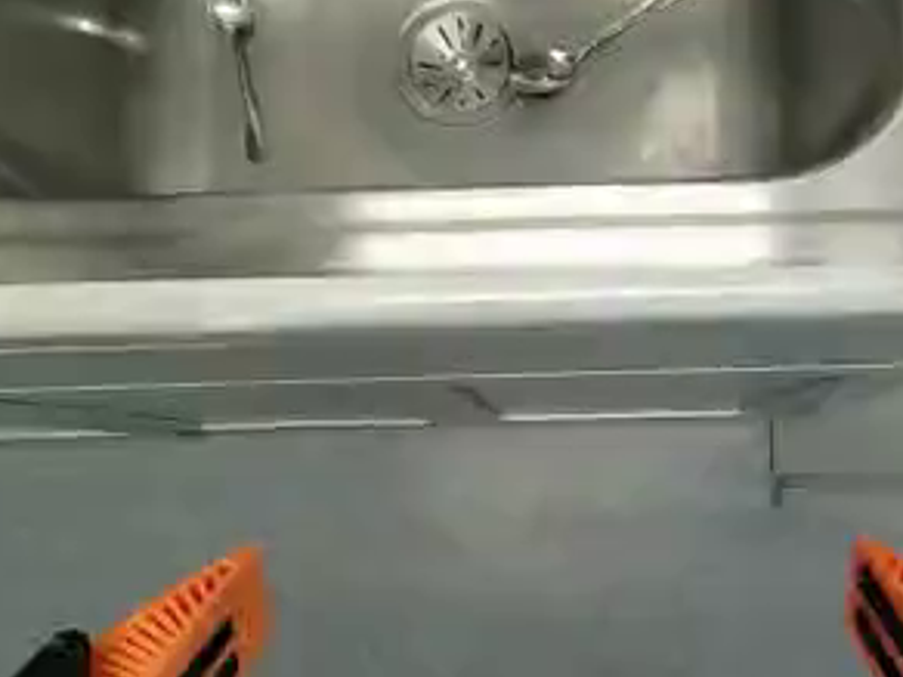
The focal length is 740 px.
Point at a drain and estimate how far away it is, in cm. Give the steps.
Position in the image: (456, 54)
Edges: (403, 60), (511, 60)
Size in pixels = 511 - 403 = 108 px
Real size ≈ 8.8 cm
Depth = focal length × real size / size in pixels = 740 × 8.8 / 108 = 60.3 cm
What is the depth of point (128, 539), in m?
1.208
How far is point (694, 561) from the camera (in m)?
1.188
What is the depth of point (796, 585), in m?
1.181
